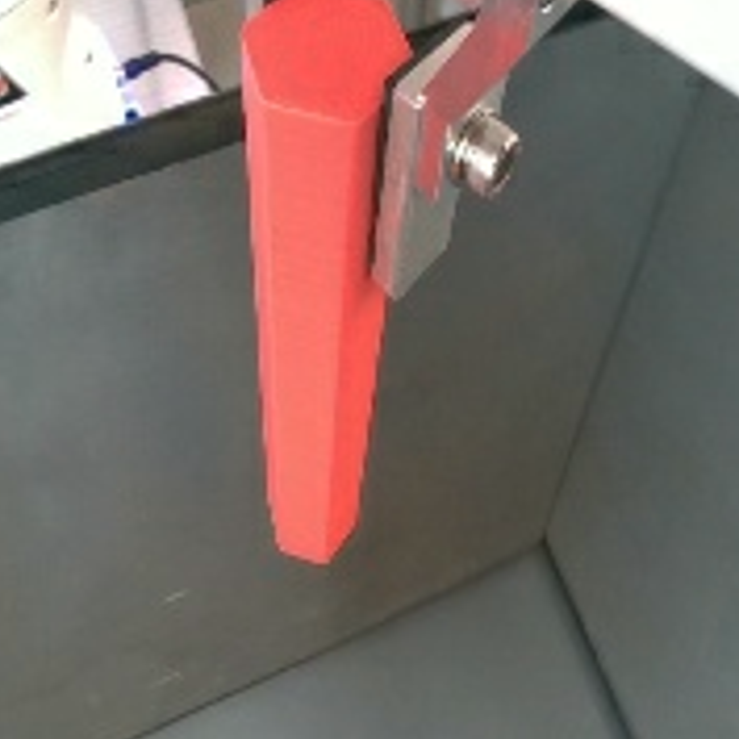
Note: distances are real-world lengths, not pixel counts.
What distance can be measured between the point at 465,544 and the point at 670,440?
0.11 metres

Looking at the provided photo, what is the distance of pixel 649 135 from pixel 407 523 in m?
0.20

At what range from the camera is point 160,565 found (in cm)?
32.4

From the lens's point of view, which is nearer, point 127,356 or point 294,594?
point 127,356

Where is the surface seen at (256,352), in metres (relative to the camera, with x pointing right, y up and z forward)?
(-0.056, 0.006, 0.321)

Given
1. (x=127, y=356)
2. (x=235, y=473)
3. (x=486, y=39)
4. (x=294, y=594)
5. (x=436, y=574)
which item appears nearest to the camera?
(x=486, y=39)

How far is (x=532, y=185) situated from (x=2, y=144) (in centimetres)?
33.4

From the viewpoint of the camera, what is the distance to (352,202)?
12.2 cm

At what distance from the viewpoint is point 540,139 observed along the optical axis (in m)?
0.33

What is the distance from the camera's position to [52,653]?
31.4cm

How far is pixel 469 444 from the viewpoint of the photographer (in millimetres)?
366

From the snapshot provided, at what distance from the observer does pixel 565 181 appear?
1.138 feet

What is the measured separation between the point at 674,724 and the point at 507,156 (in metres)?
0.30

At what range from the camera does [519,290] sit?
0.36m

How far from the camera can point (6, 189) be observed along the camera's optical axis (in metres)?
0.30

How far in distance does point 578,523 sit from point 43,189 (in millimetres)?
311

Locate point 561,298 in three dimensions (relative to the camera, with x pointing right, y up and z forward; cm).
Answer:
(10.4, 2.9, 36.6)

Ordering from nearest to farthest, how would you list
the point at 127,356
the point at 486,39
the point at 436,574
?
the point at 486,39
the point at 127,356
the point at 436,574

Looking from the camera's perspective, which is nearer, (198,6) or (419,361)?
(419,361)

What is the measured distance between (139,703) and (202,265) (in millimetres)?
174

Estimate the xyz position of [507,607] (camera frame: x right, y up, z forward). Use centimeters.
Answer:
(7.7, -10.1, 38.4)

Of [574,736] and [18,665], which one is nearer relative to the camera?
[18,665]

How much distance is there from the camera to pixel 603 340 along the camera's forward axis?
38.0 centimetres
